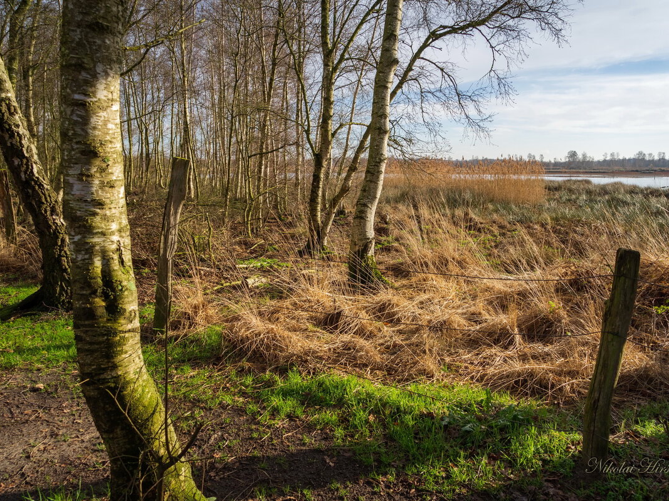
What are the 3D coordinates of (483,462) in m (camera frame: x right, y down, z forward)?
(1.00, 1.43, 2.72)

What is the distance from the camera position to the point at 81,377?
1.84 m

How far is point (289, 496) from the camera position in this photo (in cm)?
248

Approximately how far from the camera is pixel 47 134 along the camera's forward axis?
473 inches

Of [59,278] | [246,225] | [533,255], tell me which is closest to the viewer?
[59,278]

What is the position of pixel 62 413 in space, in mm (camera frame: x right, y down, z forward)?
(-2238, 1343, 3310)

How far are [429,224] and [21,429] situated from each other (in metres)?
8.61

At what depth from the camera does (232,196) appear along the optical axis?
13791mm

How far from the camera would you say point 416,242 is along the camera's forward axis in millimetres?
7596

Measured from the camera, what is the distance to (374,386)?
3.66 meters

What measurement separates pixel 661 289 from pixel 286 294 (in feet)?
15.4

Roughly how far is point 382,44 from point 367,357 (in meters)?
4.16

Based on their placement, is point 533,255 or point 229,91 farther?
point 229,91

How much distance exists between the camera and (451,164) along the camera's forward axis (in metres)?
17.2

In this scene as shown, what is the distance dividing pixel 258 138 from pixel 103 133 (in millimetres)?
9070

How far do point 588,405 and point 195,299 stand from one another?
4206 millimetres

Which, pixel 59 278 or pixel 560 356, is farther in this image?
pixel 59 278

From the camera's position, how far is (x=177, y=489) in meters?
2.01

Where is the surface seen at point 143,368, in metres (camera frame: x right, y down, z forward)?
(-0.96, 0.59, 2.02)

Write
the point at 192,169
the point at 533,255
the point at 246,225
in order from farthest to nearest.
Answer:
the point at 192,169
the point at 246,225
the point at 533,255

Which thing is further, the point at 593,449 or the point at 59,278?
the point at 59,278

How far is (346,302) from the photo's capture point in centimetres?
505

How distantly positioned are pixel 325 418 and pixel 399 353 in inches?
49.8
